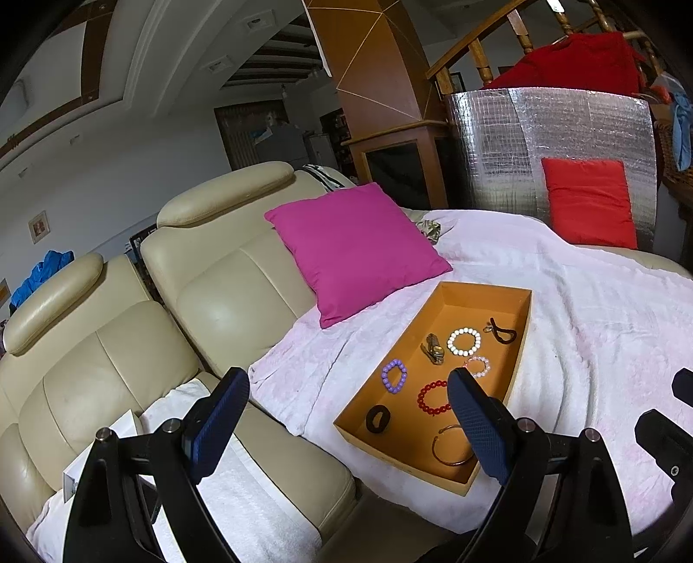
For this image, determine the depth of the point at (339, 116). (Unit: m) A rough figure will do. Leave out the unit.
4.12
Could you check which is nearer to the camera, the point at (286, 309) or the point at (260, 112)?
point at (286, 309)
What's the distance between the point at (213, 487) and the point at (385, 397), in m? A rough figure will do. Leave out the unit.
0.32
